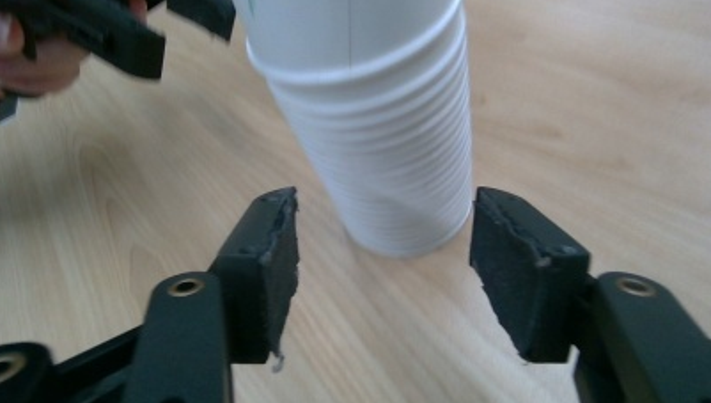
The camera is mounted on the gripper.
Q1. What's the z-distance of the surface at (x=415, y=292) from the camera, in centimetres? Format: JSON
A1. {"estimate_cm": 18.4}

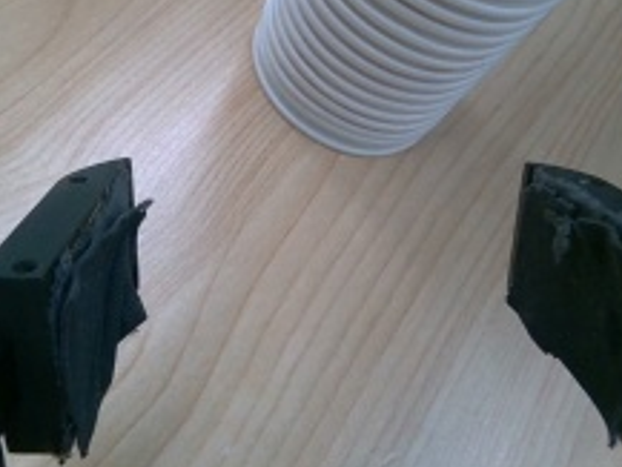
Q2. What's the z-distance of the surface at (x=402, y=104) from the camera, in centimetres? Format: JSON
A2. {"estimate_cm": 18.8}

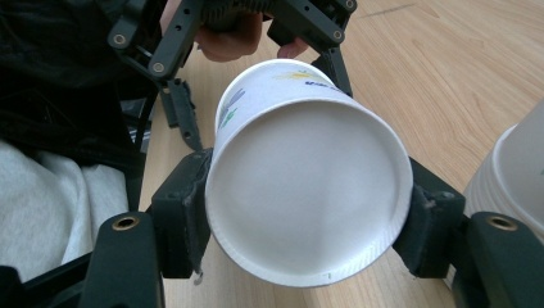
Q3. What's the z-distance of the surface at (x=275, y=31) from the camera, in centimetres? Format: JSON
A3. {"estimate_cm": 19.4}

